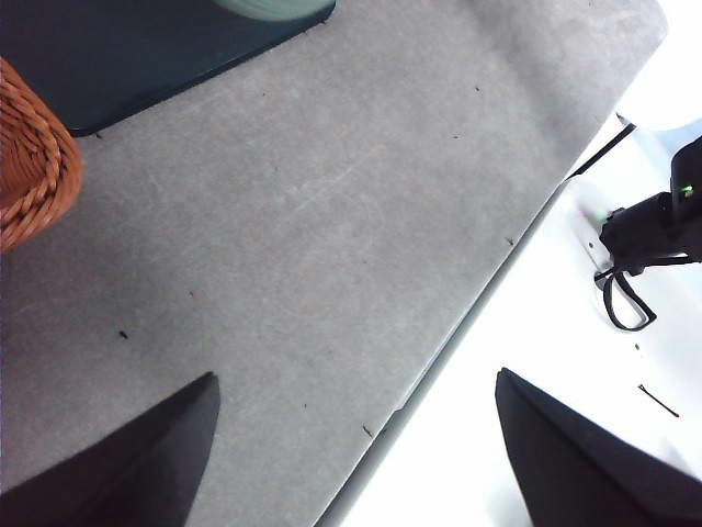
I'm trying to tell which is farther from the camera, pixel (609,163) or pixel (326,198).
pixel (609,163)
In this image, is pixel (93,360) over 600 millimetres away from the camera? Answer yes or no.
No
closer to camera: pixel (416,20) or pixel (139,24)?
pixel (139,24)
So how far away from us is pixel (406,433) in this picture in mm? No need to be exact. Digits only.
331
